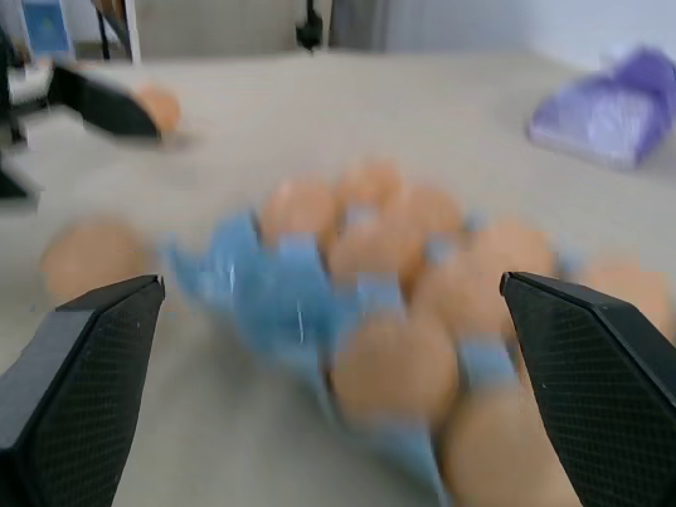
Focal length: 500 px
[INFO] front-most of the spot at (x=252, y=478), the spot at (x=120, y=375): spot at (x=120, y=375)
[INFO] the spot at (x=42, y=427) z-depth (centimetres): 5.6
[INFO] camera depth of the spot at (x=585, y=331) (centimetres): 7.7
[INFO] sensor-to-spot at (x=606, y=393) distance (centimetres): 7.2
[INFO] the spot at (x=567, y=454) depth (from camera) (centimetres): 8.1
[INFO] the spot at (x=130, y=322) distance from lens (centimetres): 8.4
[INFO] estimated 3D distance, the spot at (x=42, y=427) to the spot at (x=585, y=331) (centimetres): 7.5
